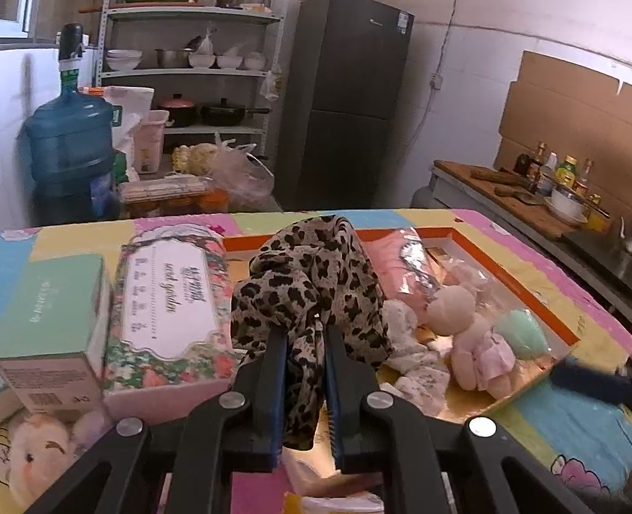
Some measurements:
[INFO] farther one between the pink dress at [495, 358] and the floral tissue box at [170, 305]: pink dress
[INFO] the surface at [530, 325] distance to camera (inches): 9.3
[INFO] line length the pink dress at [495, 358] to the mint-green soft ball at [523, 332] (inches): 1.7
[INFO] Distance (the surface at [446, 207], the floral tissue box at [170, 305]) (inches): 46.8
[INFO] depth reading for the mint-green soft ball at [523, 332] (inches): 9.2
